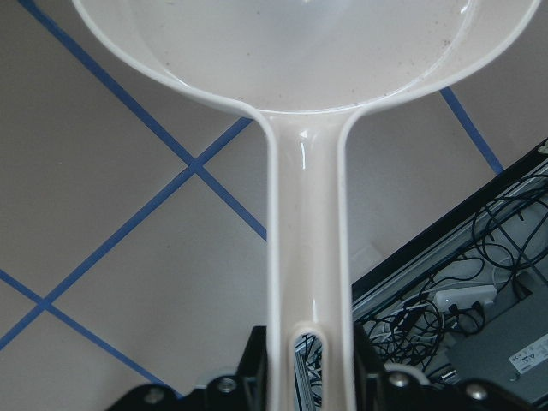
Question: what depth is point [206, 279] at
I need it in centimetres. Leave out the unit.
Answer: 45.7

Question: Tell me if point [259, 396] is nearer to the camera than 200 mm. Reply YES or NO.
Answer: YES

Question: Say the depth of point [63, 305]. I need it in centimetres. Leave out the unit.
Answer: 45.6

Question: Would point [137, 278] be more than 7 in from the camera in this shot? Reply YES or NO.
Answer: YES

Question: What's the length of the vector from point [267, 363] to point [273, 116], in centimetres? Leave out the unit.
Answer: 9.9

